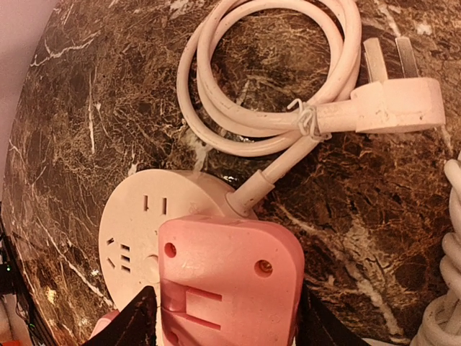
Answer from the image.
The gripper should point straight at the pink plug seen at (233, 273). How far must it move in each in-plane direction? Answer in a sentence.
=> Shift 0.3 centimetres right and 2.7 centimetres up.
